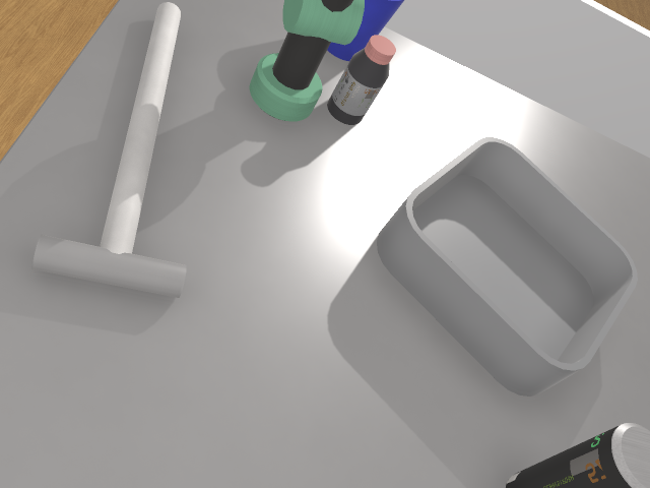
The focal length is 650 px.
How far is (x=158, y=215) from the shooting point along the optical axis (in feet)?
1.85

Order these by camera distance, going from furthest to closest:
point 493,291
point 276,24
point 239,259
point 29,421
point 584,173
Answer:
point 584,173, point 276,24, point 493,291, point 239,259, point 29,421

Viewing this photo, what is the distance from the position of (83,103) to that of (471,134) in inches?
18.10

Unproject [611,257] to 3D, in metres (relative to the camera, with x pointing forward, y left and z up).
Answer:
(0.707, -0.313, -0.015)

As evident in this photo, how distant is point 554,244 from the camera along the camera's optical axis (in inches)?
29.36

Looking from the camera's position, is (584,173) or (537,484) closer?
(537,484)

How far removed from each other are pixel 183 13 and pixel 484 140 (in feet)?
1.19

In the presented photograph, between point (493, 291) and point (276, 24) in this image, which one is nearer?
point (493, 291)

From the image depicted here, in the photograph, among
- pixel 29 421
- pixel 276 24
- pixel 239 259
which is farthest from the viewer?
pixel 276 24

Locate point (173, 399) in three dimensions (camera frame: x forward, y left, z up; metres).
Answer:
(0.479, 0.112, -0.114)

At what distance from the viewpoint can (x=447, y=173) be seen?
2.174 ft

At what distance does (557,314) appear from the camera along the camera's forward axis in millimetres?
687

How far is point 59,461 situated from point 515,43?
83.8 cm

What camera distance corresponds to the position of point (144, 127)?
57.8 cm

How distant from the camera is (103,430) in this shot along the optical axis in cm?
44.7

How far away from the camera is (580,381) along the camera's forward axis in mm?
651

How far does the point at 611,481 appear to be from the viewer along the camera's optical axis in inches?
17.45

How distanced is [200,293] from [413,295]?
0.21 meters

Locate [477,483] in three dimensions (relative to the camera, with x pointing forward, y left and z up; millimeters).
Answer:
(540, -127, -199)

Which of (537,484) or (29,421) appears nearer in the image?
(29,421)

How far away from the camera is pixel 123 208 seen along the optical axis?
52.3 centimetres

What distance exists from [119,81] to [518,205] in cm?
45.5

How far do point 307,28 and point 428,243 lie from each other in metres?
0.23
